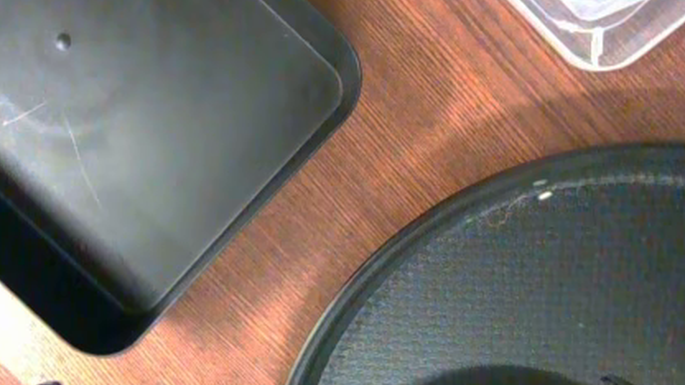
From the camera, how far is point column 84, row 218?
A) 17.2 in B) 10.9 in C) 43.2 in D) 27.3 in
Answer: B) 10.9 in
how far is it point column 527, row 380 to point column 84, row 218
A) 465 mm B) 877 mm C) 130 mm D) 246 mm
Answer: D) 246 mm
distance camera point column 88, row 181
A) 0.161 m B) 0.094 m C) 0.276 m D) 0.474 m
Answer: C) 0.276 m
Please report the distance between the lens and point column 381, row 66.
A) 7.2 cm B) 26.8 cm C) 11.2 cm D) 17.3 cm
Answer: B) 26.8 cm
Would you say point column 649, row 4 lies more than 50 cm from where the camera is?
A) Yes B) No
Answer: B) No
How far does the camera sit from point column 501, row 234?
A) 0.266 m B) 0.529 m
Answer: A) 0.266 m
